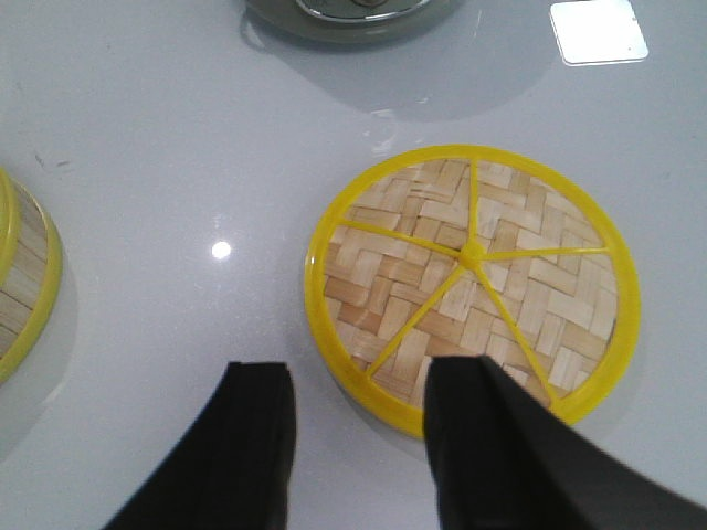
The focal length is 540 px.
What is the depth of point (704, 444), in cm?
32.9
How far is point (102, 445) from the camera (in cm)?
34.6
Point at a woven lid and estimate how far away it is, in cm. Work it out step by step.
Position in the image: (457, 248)
Edges: (306, 302), (635, 272)
Span in the image = sqrt((635 - 306)^2 + (302 - 272)^2) = 330 px
Physical span: about 22.0 cm
Depth = focal length * physical span / span in the image = 540 * 22.0 / 330 = 36.0 cm
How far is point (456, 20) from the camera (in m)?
0.511
